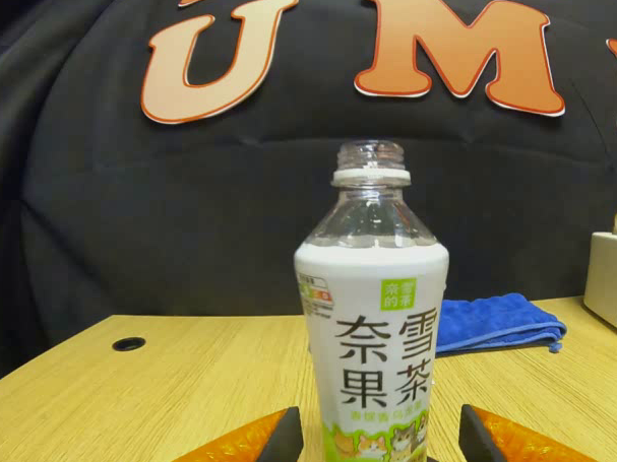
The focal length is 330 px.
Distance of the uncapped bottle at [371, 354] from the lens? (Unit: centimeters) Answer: 11.3 centimeters
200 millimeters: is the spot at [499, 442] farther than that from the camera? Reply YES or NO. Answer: NO
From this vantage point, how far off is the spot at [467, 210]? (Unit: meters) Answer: 0.489 meters
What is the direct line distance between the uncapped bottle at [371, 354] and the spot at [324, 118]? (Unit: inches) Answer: 17.8 inches
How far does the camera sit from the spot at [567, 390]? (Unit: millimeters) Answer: 216 millimeters
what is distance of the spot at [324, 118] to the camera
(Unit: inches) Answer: 19.1 inches
